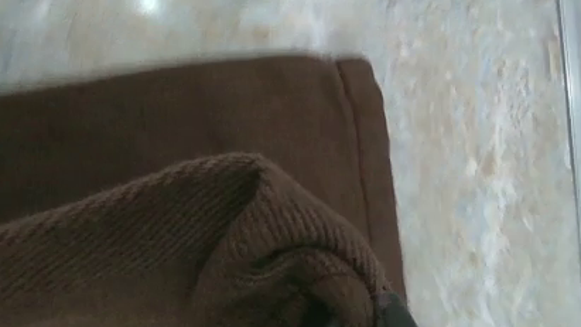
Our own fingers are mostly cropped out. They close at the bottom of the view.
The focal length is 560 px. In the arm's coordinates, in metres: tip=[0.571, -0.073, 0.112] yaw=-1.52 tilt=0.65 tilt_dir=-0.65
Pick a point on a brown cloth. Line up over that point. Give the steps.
Brown cloth: pixel (118, 323)
Spot straight below the gripper: (218, 233)
Offset right in the picture ~ -0.034 m
Offset up in the picture ~ -0.015 m
Picture right, in the arm's axes = (cos(yaw), sin(yaw)) = (cos(-1.52), sin(-1.52)) = (0.051, -0.999)
Picture up, in the arm's axes = (-sin(yaw), cos(yaw)) = (0.999, 0.051)
Move = offset right * picture right + offset up * picture up = -0.034 * (0.051, -0.999) + (-0.015) * (0.999, 0.051) = (-0.017, 0.033) m
New position = tip + move = (0.571, -0.073) + (-0.017, 0.033) = (0.554, -0.040) m
Length of the move = sqrt((-0.017)**2 + 0.033**2) = 0.037 m
Lined up before moving (within 0.02 m)? 0.037 >= 0.02, so no
